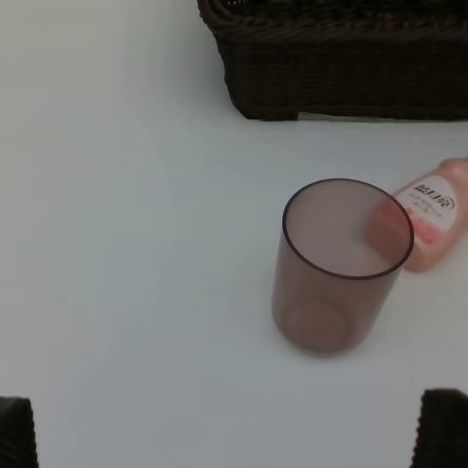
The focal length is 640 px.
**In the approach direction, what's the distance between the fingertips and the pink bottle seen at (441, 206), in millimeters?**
300 mm

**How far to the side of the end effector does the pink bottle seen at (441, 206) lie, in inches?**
right: 5.9 in

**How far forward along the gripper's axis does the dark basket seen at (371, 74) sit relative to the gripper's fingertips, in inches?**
15.4 in

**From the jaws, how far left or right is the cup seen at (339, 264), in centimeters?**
right: 7.6 cm

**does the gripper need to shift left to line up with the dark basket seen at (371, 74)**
nope

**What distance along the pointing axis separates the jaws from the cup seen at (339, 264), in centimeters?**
24.9 cm

